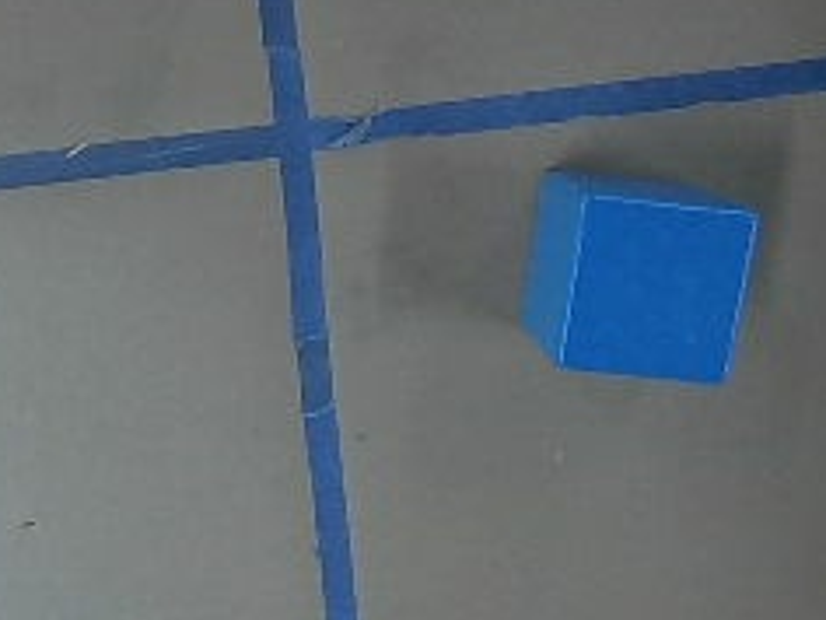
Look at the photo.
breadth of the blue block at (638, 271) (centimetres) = 6.3
